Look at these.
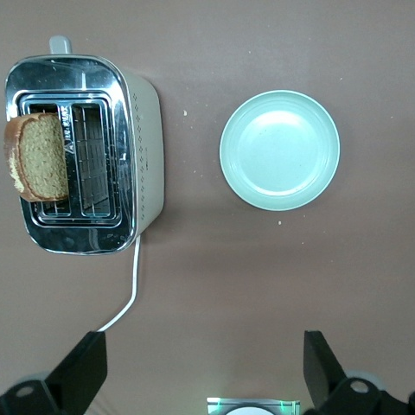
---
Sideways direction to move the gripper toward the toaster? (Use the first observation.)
left
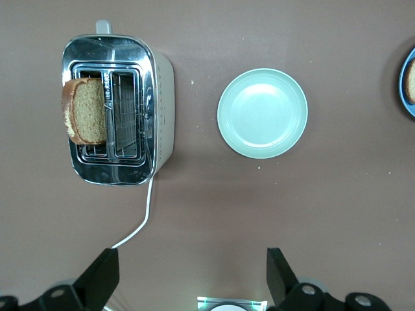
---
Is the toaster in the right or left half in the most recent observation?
left
